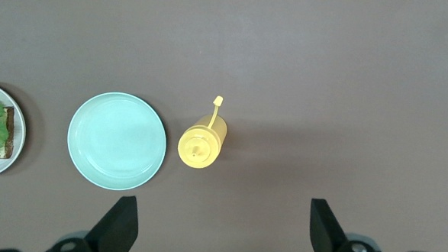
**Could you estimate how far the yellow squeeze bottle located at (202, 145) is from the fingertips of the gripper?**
0.277 metres

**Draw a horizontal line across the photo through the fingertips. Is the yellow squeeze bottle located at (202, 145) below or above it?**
above

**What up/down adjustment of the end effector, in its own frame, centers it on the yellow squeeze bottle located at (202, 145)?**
0.041 metres down

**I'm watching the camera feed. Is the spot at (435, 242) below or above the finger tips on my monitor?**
below

